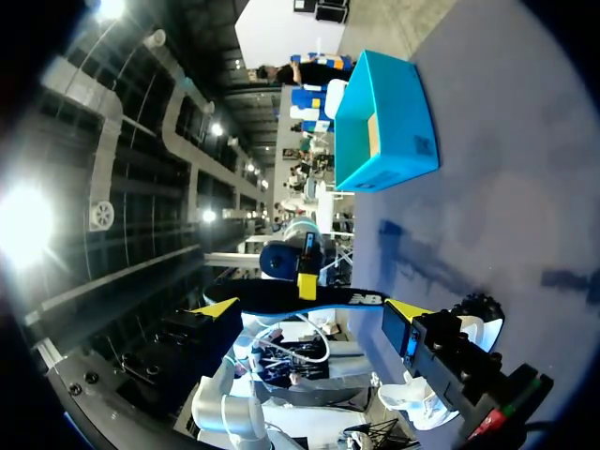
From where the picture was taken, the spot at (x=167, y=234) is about 442.9 cm away.
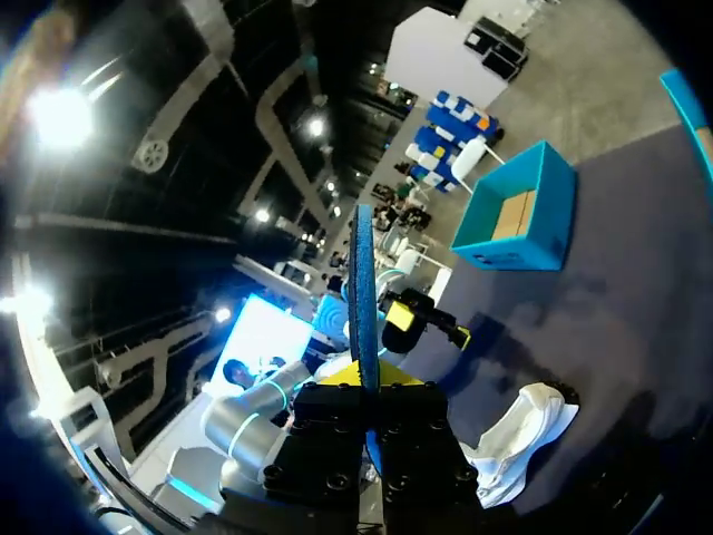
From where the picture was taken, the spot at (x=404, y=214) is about 512.1 cm away.
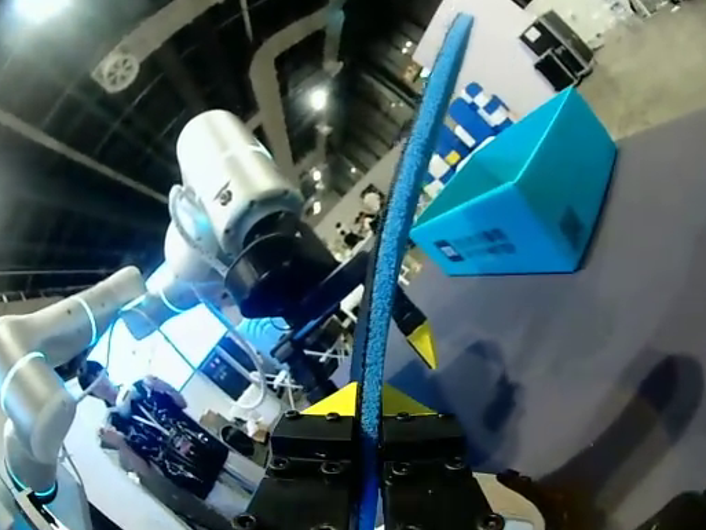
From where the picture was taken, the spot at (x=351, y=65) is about 612.6 cm away.
